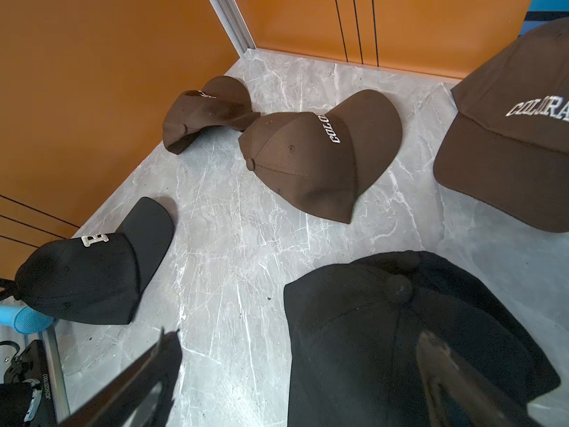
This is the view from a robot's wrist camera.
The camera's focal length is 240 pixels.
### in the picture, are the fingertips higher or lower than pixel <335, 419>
The fingertips are higher in the picture.

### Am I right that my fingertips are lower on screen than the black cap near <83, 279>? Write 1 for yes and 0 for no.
1.

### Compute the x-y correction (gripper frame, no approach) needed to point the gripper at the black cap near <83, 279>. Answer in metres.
Move the gripper 0.326 metres left and 0.163 metres down.

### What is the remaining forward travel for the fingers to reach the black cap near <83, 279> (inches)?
Close to 8.4 inches.

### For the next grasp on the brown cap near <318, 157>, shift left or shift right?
Should be right.

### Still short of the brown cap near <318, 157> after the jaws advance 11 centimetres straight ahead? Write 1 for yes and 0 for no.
1

